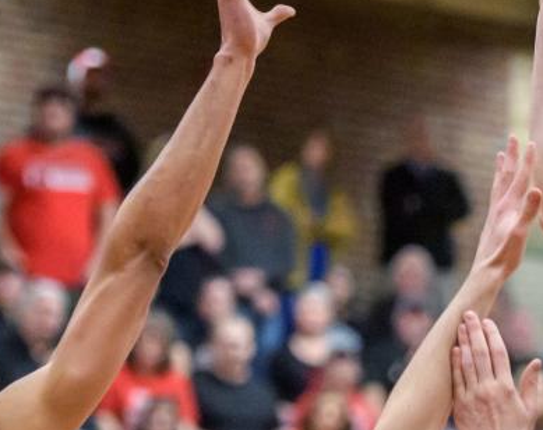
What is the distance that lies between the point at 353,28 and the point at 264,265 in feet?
19.1

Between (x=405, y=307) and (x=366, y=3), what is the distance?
6.06 metres

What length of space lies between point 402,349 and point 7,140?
4.63 m

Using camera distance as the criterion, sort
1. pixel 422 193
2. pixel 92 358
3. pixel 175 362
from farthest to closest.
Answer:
pixel 422 193, pixel 175 362, pixel 92 358

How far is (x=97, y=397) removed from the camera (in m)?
5.55

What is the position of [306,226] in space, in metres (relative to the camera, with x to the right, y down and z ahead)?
(0.21, 0.07, 20.73)

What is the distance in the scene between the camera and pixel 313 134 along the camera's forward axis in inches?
904

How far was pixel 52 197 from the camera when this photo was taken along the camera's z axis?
1711cm

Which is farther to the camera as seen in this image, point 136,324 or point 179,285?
point 179,285

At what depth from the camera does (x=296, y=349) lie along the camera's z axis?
16.8m

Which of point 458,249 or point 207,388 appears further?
point 458,249

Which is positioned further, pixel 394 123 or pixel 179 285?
pixel 394 123

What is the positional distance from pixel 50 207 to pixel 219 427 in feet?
6.12

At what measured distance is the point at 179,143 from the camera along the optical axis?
571cm

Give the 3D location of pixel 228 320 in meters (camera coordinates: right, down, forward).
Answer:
(-0.21, 0.50, 16.08)

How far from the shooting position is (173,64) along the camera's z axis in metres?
22.7

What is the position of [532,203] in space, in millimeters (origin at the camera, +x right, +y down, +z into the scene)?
(480, -22, 6212)

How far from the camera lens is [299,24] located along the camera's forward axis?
23.3 metres

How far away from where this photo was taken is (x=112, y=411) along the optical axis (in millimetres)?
15228

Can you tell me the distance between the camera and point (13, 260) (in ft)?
55.3

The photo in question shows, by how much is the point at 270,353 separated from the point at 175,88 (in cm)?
606

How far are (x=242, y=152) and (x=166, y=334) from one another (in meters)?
3.18

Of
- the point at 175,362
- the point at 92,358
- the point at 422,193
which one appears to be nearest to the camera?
the point at 92,358
